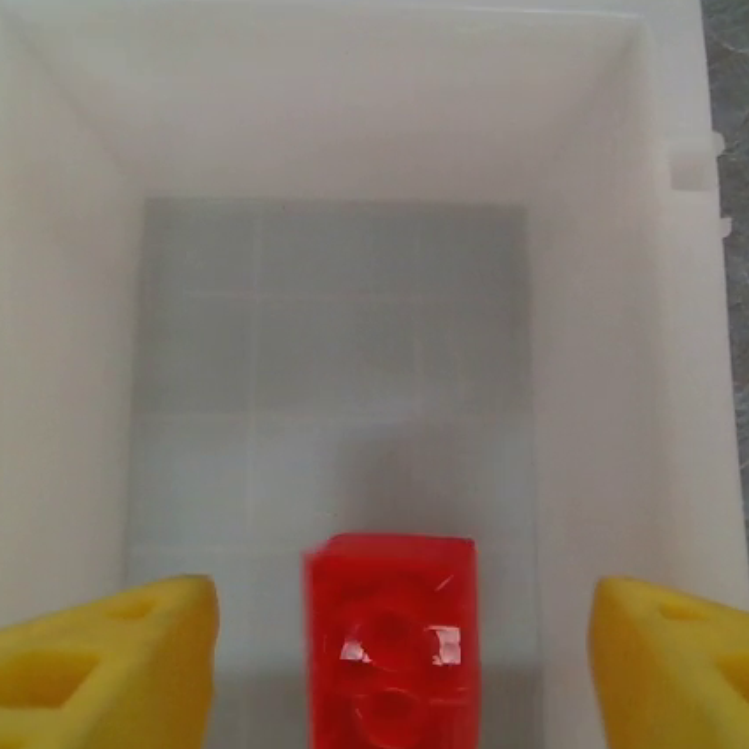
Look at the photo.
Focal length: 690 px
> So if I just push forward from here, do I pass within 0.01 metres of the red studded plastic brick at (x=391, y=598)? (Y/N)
N
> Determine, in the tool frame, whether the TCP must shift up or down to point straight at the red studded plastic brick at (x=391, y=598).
down
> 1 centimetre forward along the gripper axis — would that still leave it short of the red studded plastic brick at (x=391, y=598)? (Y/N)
Y
